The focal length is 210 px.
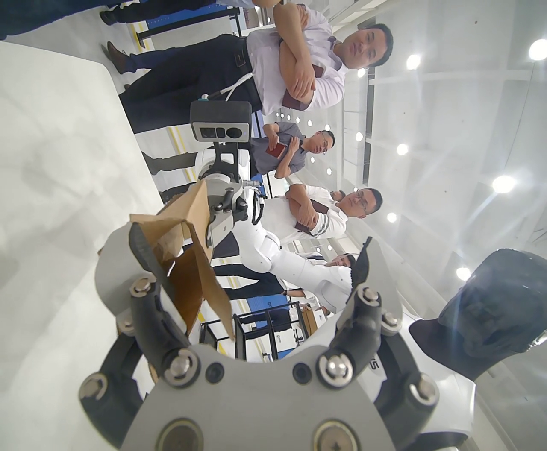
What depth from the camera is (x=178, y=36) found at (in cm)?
216.9

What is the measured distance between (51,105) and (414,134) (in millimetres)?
3979

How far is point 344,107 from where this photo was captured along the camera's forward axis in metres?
4.336

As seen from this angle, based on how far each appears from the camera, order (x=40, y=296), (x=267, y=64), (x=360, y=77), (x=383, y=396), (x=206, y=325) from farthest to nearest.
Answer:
(x=360, y=77)
(x=206, y=325)
(x=267, y=64)
(x=40, y=296)
(x=383, y=396)

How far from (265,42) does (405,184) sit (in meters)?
3.417

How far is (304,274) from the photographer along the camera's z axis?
618 millimetres

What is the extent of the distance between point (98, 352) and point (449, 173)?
379.4 cm

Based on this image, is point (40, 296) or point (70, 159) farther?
point (70, 159)

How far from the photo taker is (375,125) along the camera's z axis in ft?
12.024

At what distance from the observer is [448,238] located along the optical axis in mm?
2871

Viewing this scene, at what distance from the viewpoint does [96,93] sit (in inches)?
16.30

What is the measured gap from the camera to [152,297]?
72 mm

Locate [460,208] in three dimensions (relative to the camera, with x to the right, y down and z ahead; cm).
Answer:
(268.8, -28.2, 262.0)

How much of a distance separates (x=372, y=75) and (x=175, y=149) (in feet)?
11.621

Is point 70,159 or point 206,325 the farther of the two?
point 206,325

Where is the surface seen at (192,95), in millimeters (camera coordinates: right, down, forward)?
(-393, -758, 1132)

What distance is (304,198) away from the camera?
47.09 inches

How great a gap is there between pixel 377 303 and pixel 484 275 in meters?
0.484

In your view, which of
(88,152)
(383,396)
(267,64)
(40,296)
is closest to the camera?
(383,396)

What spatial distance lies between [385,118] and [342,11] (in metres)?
1.820

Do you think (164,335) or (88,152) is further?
(88,152)

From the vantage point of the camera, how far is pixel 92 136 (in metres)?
0.386

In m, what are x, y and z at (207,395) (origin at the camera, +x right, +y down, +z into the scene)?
(-0.014, 0.044, 0.052)
